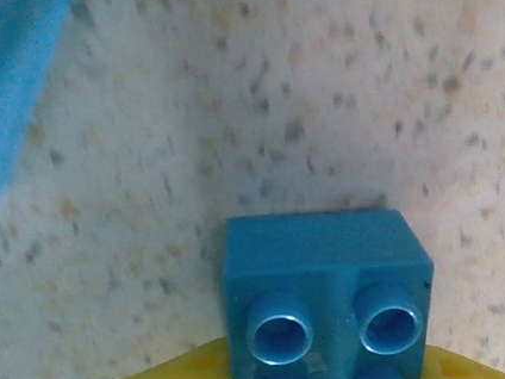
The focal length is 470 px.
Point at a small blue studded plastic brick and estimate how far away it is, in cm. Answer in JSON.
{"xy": [328, 290], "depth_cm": 6.8}
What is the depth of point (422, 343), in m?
0.07
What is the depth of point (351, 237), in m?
0.07
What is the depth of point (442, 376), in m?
0.08
